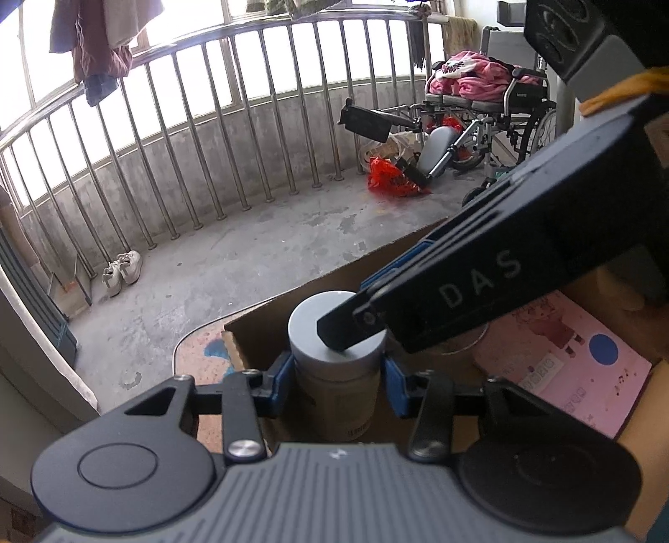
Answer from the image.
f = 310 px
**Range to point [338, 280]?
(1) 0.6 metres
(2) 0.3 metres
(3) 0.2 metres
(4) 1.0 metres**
3

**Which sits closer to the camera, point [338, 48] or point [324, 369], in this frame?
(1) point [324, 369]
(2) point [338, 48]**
1

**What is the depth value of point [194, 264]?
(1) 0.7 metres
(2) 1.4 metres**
2

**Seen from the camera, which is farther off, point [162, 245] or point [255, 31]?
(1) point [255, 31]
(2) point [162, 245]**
2

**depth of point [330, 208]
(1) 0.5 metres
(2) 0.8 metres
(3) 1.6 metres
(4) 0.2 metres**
3

